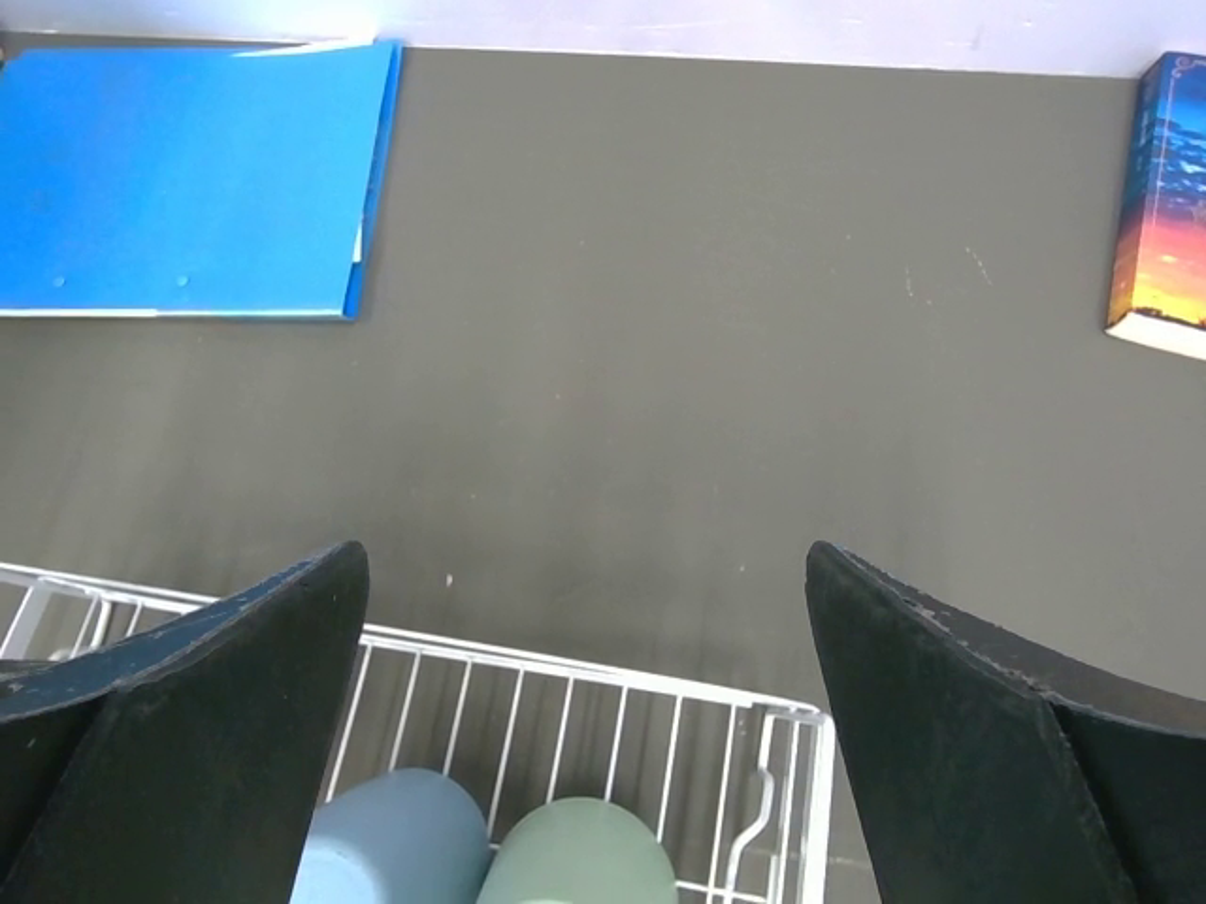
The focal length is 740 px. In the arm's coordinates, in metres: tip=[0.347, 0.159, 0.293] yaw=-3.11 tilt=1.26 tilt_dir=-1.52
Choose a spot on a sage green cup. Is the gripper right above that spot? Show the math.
Sage green cup: pixel (579, 848)
Where the gripper would land: (624, 681)
Offset right in the image ≈ -0.012 m
Offset up in the image ≈ -0.068 m
Image right, in the arm's axes = (cos(yaw), sin(yaw)) = (cos(-3.11), sin(-3.11)) = (-1.000, -0.032)
Image up, in the arm's axes = (-sin(yaw), cos(yaw)) = (0.032, -1.000)
Move = offset right * image right + offset up * image up = -0.012 * (-1.000, -0.032) + (-0.068) * (0.032, -1.000) = (0.010, 0.068) m
New position = tip + move = (0.347, 0.159) + (0.010, 0.068) = (0.357, 0.227) m
Distance to move = sqrt(0.010^2 + 0.068^2) = 0.069 m
Lined up (within 0.02 m)? 0.069 >= 0.02, so no
